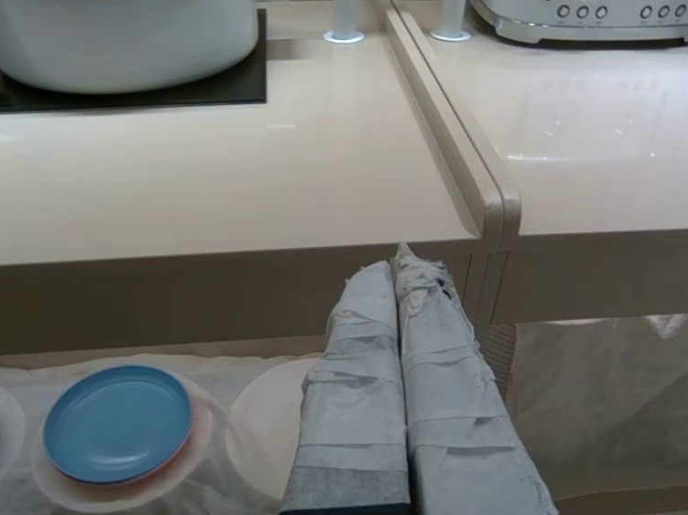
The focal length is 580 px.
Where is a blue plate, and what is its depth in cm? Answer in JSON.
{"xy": [120, 415], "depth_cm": 82.7}
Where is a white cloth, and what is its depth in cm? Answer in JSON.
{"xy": [673, 399], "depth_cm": 78.6}
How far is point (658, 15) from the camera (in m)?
0.758
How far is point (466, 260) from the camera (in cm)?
46.1
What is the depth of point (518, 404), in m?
0.754
